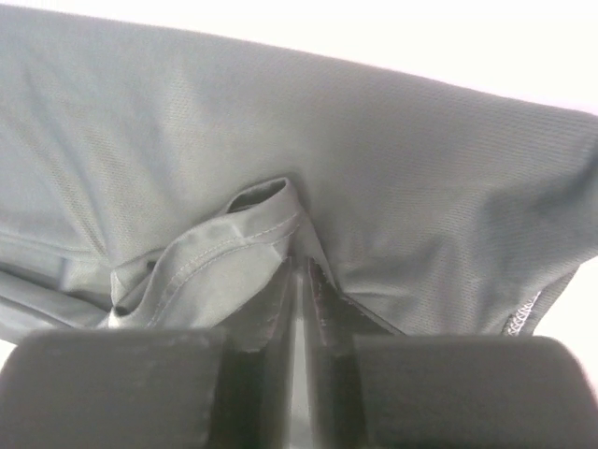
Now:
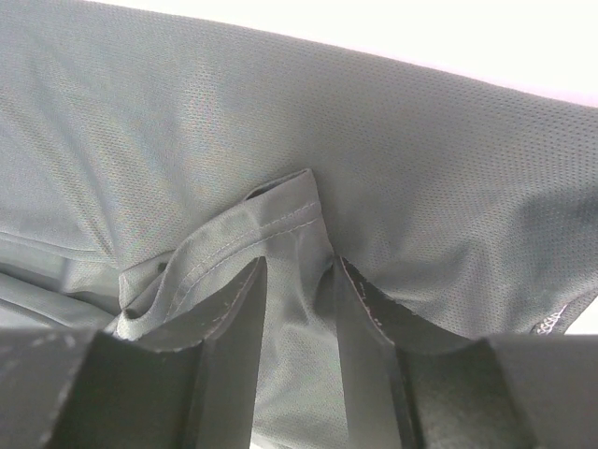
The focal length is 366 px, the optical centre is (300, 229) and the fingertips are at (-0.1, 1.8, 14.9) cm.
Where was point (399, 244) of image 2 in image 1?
[372, 240]
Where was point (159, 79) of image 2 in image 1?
[140, 85]
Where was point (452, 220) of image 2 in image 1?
[421, 216]
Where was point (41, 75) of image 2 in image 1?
[35, 83]
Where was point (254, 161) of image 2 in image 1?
[234, 163]
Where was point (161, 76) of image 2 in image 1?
[142, 83]
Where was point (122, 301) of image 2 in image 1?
[114, 298]
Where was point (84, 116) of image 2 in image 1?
[75, 122]
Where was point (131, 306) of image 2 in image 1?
[121, 303]
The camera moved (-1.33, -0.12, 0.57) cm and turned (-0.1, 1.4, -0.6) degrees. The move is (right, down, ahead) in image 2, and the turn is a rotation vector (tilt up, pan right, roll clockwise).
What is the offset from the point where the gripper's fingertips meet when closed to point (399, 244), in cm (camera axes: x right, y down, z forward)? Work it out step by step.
Same point in image 1: (372, 240)
Lens distortion: small
Without the rotation = (372, 240) rotated by (0.1, -1.4, 0.6) degrees = (363, 240)
Parallax in x = 363 - 399 = -36 px
Pixels from centre = 363 - 300 = 63 px
Depth = (focal length * move right - pixels from centre * move ahead) / parallax = (366 * (-1.33) - 63 * 0.57) / (-36) = (-486.78 - 35.91) / (-36) = -522.69 / (-36) = 14.5 cm
Right of the camera = (x - centre x) * depth / focal length = (399 - 300) * 14.5 / 366 = 3.9 cm
Down from the camera = (y - centre y) * depth / focal length = (244 - 229) * 14.5 / 366 = 0.6 cm
Offset = (right, down, depth) - fingertips = (3.9, 0.6, 14.5) - (-0.1, 1.8, 14.9) = (4.0, -1.2, -0.4) cm
Between the fingers? maybe
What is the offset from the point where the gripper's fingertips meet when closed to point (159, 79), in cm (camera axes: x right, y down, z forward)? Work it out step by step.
Same point in image 1: (140, 85)
Lens distortion: small
Without the rotation = (140, 85) rotated by (0.1, -1.4, 0.6) degrees = (131, 81)
Parallax in x = 131 - 159 = -28 px
Pixels from centre = 131 - 300 = -169 px
Depth = (focal length * move right - pixels from centre * move ahead) / parallax = (366 * (-1.33) - (-169) * 0.57) / (-28) = (-486.78 - (-96.33)) / (-28) = -390.45 / (-28) = 13.9 cm
Right of the camera = (x - centre x) * depth / focal length = (159 - 300) * 13.9 / 366 = -5.4 cm
Down from the camera = (y - centre y) * depth / focal length = (79 - 229) * 13.9 / 366 = -5.7 cm
Offset = (right, down, depth) - fingertips = (-5.4, -5.7, 13.9) - (-0.1, 1.8, 14.9) = (-5.3, -7.5, -1.0) cm
Between the fingers? no
